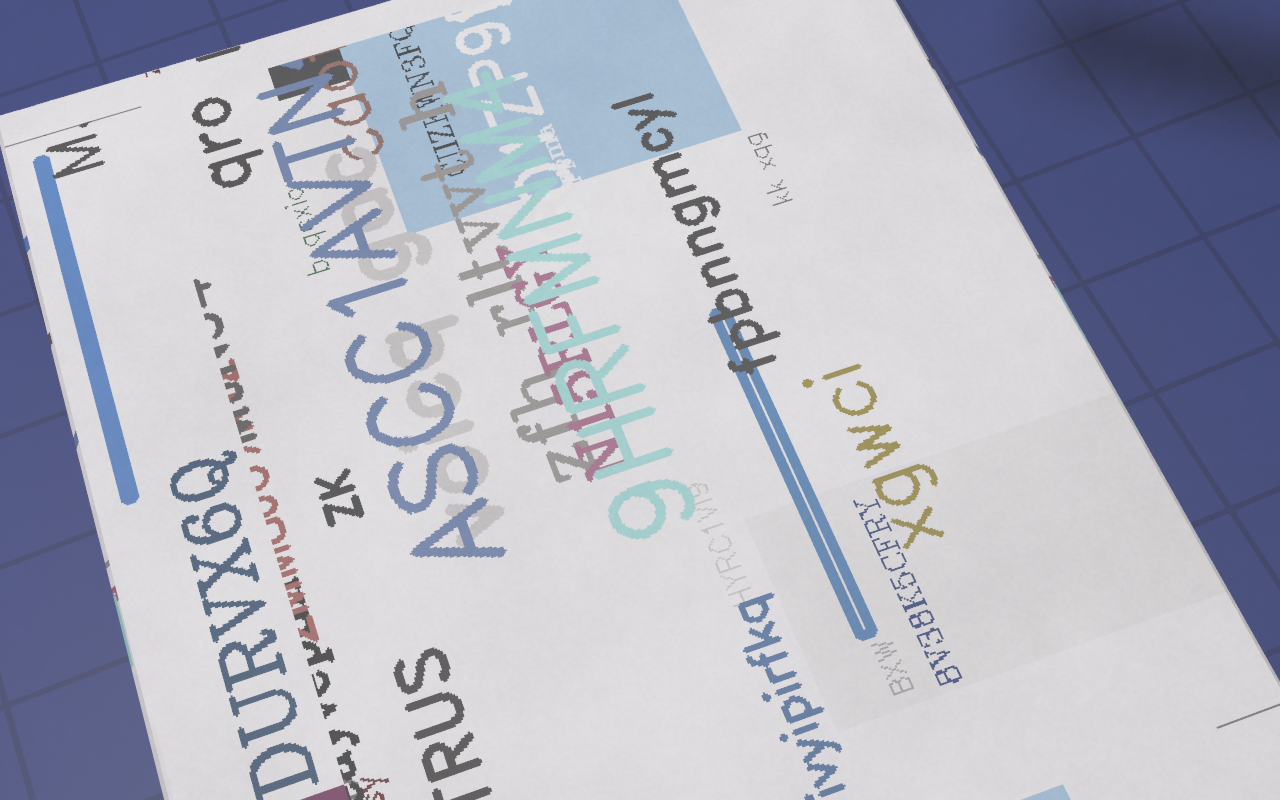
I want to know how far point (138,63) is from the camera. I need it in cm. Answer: 41.6
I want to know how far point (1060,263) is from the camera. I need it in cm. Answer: 38.4
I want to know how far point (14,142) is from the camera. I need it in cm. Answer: 35.3
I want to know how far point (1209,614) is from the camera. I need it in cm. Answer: 30.1
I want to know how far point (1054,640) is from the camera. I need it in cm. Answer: 30.0
